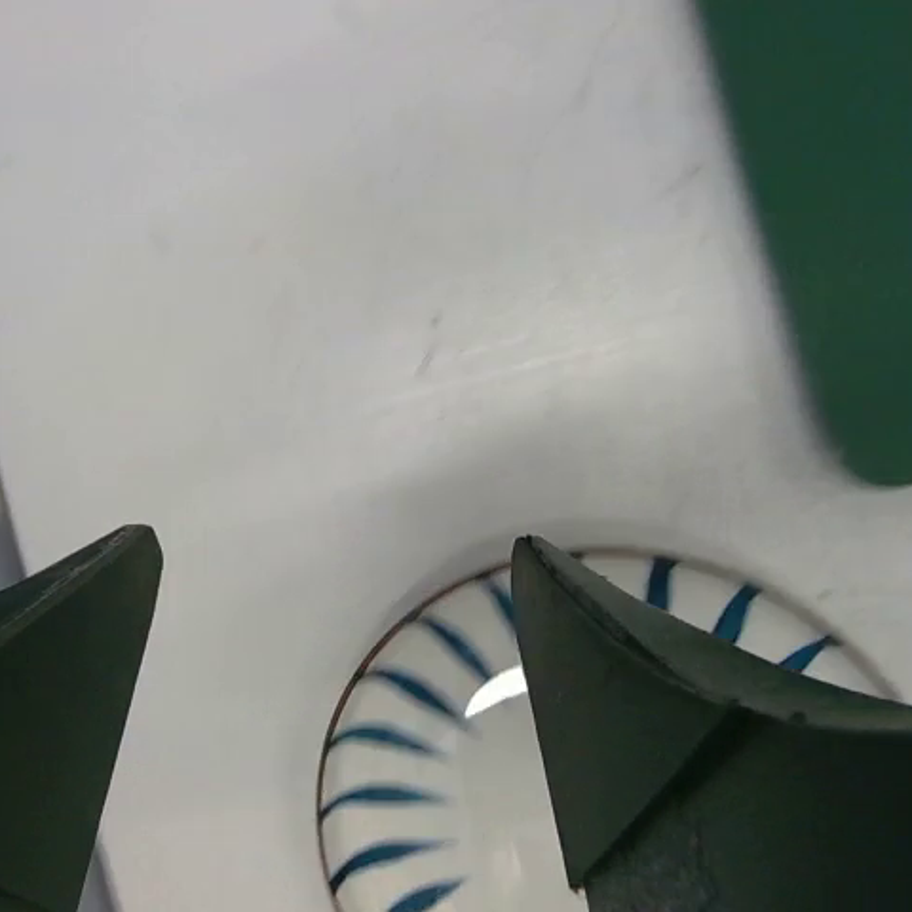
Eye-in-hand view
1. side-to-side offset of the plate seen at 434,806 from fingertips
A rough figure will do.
right: 3 cm
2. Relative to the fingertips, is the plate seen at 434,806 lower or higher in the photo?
lower
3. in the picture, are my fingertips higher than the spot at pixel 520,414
no
